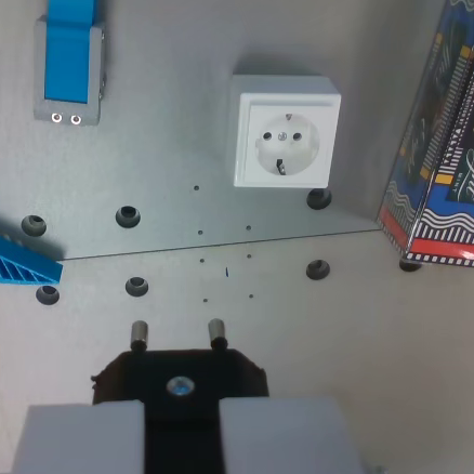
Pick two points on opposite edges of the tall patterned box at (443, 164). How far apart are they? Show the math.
True size: about 16.2 cm
Edges: (443, 10), (443, 263)
Size in the image = 263 - 10 = 253 px
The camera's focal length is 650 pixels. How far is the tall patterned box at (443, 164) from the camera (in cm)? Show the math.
Depth = focal length * true size / size in the image = 650 * 16.2 / 253 = 41.6 cm
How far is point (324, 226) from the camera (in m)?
0.489
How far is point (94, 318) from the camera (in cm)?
52.3
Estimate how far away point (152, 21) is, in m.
0.419
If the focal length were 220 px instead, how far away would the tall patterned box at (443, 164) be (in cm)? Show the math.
Depth = focal length * true size / size in the image = 220 * 16.2 / 253 = 14.1 cm
